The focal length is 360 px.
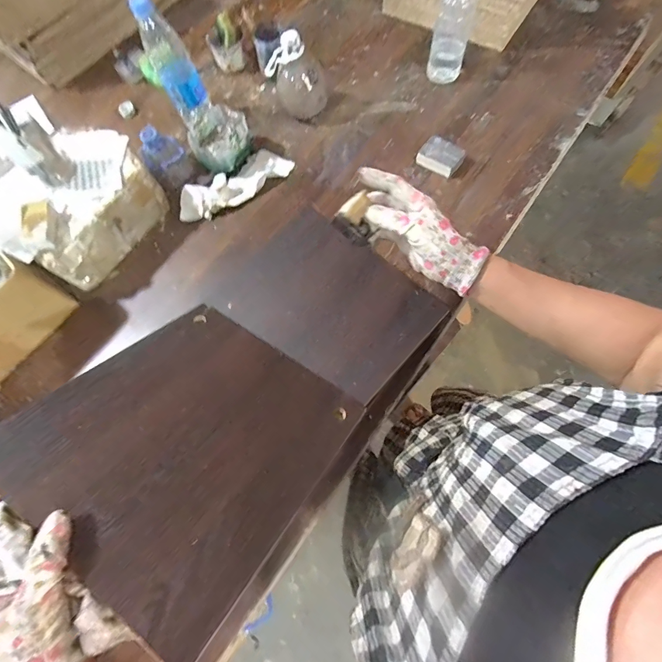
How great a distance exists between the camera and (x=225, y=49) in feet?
2.401

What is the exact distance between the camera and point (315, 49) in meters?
0.777

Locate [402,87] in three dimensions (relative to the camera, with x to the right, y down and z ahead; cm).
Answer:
(14.5, -49.7, 73.4)

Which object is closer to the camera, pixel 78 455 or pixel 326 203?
pixel 78 455

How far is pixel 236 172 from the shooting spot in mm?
681

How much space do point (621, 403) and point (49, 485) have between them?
0.444 metres

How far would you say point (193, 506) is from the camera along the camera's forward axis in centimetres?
32.5

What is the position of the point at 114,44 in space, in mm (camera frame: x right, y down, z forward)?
(-479, -635, 793)

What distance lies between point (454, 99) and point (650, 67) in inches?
55.46

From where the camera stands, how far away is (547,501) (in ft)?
0.664

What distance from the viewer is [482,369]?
1319 millimetres

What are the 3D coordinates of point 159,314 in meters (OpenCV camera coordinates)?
(-0.286, -0.029, 0.603)

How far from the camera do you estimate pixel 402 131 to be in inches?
27.15

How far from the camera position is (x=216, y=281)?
62.5 centimetres

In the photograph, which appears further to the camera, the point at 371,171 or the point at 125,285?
the point at 125,285

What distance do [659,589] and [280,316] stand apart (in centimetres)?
56.4

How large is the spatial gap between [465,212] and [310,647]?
1.300 meters

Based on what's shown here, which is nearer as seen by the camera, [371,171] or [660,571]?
[660,571]

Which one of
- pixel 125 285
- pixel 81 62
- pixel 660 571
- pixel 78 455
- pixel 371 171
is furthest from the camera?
pixel 81 62

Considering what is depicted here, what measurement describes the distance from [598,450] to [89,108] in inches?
41.10

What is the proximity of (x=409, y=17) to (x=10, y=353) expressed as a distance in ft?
3.344

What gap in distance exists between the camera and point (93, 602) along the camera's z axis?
0.267 metres

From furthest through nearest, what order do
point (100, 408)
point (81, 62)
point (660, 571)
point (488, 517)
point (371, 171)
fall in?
point (81, 62) > point (371, 171) > point (100, 408) > point (488, 517) > point (660, 571)
